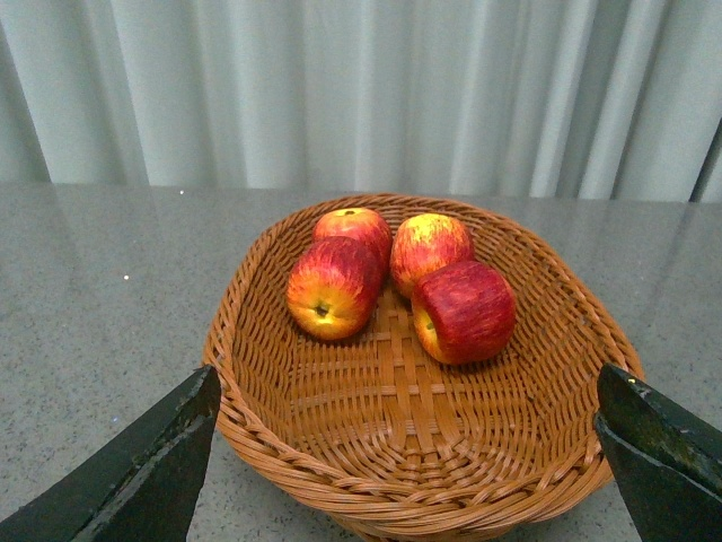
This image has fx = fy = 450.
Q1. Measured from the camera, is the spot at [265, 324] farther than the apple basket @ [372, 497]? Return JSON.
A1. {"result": true}

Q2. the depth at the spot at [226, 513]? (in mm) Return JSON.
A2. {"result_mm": 231}

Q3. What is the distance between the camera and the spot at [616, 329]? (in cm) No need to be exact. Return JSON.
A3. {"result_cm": 26}

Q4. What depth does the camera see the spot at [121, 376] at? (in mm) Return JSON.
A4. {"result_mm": 318}

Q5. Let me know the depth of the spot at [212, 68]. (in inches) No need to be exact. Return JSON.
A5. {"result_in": 24}

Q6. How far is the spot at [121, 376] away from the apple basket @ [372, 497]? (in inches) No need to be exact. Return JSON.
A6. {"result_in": 9}

